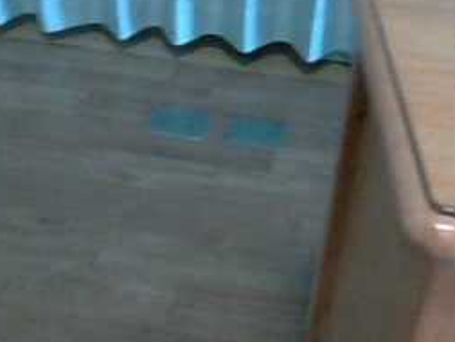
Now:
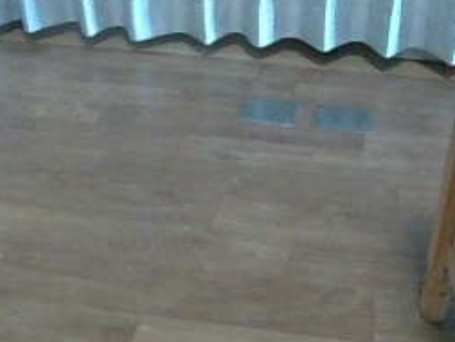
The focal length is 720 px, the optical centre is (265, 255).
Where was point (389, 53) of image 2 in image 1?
[312, 57]
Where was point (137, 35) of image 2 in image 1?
[48, 25]
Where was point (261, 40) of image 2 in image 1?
[179, 37]
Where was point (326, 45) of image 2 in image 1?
[247, 46]
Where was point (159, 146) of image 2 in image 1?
[54, 162]
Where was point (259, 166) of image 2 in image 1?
[158, 189]
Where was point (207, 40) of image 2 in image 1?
[122, 35]
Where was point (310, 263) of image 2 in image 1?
[194, 309]
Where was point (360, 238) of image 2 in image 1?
[251, 279]
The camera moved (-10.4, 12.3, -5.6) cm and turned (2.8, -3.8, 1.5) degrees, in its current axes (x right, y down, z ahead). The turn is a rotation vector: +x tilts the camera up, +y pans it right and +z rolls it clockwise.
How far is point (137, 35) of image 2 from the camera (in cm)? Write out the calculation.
Match in image 1: (48, 25)
Lens distortion: small
Without the rotation = (48, 25) rotated by (-2.8, 3.8, -1.5) degrees = (96, 72)
Disparity in x = 96 - 137 = -41 px
Pixels from centre = 96 - 265 = -169 px
Depth = (focal length × move right - pixels from centre × move ahead) / disparity = (720 × (-10.4) - (-169) × (-5.6)) / (-41) = (-7488 - 946.4) / (-41) = -8434.4 / (-41) = 205.7 cm
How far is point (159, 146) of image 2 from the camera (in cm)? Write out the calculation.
Match in image 1: (54, 162)
Lens distortion: small
Without the rotation = (54, 162) rotated by (-2.8, 3.8, -1.5) degrees = (104, 204)
Disparity in y = 204 - 146 = 58 px
Pixels from centre = 204 - 255 = -51 px
Depth = (focal length × move down - pixels from centre × move ahead) / disparity = (720 × 12.3 - (-51) × (-5.6)) / 58 = (8856 - 285.6) / 58 = 8570.4 / 58 = 147.8 cm
